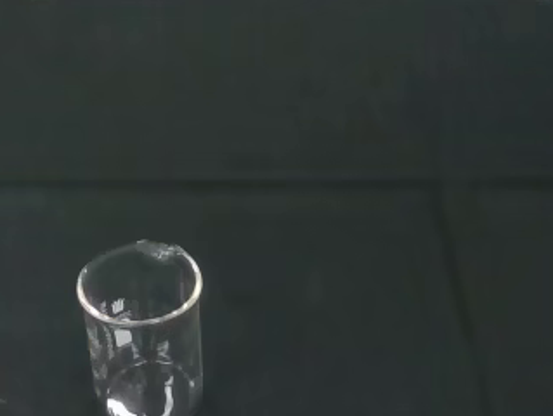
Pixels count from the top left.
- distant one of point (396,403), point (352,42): point (352,42)
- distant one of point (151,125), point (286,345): point (151,125)
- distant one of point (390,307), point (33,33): point (33,33)
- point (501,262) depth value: 74.1 centimetres
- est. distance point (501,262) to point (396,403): 15.2 centimetres
